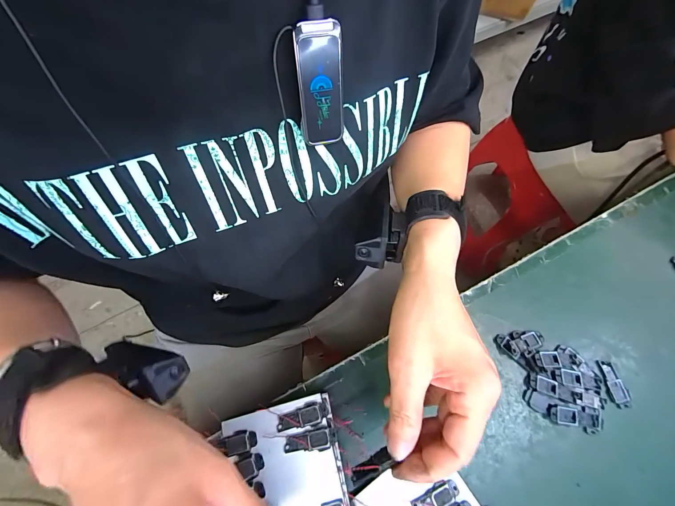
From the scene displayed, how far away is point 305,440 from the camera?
0.789 ft

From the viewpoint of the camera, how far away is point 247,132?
0.193 meters

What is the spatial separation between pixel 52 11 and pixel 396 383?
0.244 metres

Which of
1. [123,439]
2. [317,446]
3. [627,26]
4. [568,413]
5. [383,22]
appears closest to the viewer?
[123,439]

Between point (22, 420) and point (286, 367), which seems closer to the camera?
point (22, 420)

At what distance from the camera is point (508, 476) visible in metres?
0.252

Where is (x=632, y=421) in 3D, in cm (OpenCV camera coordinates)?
(25.2, 14.4, 26.5)

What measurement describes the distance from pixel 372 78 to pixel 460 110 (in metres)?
0.140

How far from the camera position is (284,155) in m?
0.212

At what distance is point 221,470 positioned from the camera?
0.569ft

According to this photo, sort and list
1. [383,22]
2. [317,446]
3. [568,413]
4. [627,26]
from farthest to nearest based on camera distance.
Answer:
[627,26] > [568,413] > [317,446] > [383,22]

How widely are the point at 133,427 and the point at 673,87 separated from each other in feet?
1.834

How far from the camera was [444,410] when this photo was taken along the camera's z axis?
21.7cm

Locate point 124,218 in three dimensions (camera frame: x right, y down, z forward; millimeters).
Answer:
(-128, -20, 187)

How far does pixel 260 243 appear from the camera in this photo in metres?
0.240

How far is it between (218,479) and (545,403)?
0.264 meters

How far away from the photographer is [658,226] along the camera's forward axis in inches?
13.14

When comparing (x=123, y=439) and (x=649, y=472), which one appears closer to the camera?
(x=123, y=439)

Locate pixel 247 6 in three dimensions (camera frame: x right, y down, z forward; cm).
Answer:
(-4.3, -11.9, 15.0)

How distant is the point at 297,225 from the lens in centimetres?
24.8

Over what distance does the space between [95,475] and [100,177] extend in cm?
15.3

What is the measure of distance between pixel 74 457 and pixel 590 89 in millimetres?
689

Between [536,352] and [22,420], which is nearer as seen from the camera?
[22,420]
